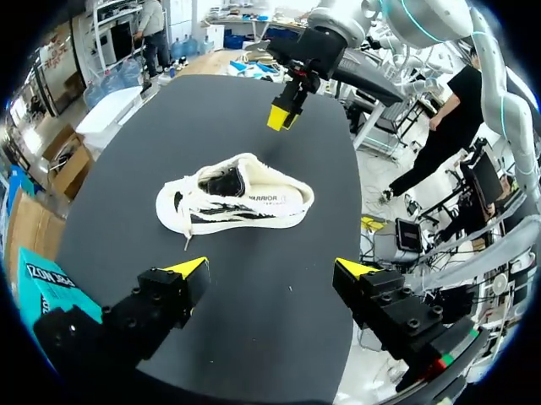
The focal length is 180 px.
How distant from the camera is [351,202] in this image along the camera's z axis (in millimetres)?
355

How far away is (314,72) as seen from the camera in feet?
0.676

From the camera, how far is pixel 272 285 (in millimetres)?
257

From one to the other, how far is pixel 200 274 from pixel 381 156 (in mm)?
2110

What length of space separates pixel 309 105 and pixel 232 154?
12.88 inches

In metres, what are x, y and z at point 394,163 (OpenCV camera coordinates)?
(1.427, -0.415, 1.710)

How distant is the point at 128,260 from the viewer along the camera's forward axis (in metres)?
0.226

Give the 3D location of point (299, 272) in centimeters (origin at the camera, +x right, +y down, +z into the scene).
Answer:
(4.5, 12.2, 27.2)

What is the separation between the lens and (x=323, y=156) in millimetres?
405

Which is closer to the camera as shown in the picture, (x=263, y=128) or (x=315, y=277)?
(x=315, y=277)

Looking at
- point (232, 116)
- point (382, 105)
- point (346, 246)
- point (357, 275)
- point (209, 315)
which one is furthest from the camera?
point (382, 105)

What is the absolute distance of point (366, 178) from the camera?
4.917 ft

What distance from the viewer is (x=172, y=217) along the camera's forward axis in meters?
0.246

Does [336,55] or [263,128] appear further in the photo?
[263,128]

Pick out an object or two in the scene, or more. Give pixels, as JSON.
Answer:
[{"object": "loose lace", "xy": [188, 234]}]

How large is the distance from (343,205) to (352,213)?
0.95 inches

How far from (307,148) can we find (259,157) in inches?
4.67

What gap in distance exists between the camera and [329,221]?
1.066ft
